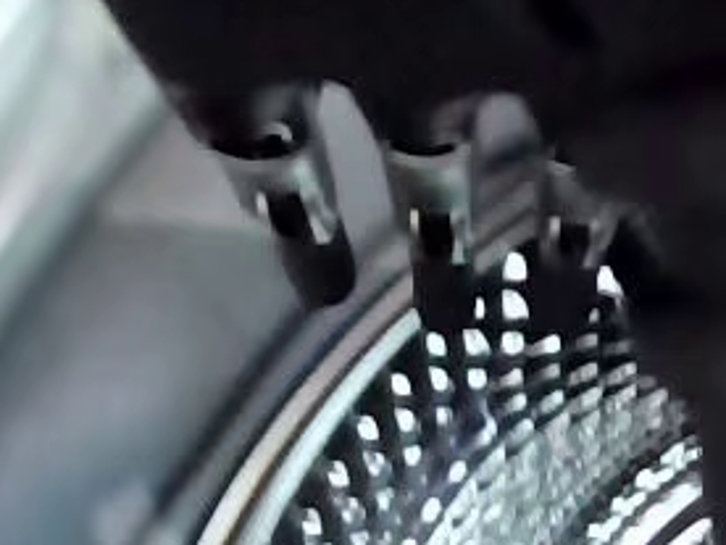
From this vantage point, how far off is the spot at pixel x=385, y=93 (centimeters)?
Approx. 8.3 centimeters.

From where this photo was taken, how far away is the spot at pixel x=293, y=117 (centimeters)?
Approx. 11.9 centimeters.

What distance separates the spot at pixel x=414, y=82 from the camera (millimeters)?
Approx. 81 millimeters.

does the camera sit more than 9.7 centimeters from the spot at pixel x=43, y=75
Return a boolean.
True

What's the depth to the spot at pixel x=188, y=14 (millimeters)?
Approx. 74 millimeters.

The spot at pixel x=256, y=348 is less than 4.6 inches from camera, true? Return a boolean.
False

